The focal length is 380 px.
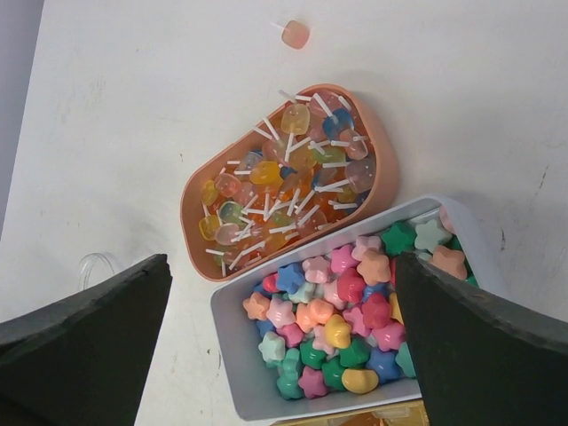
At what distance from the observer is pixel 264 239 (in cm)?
29.7

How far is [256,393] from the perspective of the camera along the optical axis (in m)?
0.291

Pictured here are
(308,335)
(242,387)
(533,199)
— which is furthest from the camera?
(308,335)

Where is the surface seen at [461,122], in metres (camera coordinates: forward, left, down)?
(0.252, -0.118, -0.059)

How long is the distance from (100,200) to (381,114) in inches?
15.84

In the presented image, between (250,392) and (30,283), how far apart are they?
0.531m

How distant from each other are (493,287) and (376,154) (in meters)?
0.103

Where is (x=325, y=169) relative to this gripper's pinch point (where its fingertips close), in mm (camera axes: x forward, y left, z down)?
(109, -29, -49)

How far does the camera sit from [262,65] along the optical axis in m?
0.361

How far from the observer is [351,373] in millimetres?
254

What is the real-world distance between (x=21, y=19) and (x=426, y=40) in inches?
30.09

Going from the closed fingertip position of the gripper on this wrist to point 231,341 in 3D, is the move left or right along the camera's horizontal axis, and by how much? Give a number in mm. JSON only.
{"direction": "left", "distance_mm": 40}

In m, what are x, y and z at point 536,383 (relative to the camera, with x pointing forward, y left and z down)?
(0.066, -0.044, 0.030)

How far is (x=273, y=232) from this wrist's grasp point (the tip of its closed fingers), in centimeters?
14.0

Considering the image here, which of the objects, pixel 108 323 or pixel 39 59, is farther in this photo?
pixel 39 59

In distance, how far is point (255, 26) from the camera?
1.214ft

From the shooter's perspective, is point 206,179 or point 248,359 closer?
point 248,359

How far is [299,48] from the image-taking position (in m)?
0.335

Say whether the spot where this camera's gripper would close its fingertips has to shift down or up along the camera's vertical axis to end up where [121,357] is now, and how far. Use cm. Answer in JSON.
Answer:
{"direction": "down", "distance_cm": 2.0}

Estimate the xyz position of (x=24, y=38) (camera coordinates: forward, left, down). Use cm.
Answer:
(71.2, 48.5, -32.6)

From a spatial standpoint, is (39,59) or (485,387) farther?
(39,59)

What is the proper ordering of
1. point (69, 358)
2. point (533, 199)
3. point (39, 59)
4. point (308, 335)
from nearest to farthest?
point (69, 358) → point (533, 199) → point (308, 335) → point (39, 59)

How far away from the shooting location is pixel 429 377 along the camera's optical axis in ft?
0.374

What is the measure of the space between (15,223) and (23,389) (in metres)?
0.775

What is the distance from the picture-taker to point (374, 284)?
0.258m

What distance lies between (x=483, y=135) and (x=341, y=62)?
0.127 metres

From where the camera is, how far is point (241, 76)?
0.376 m
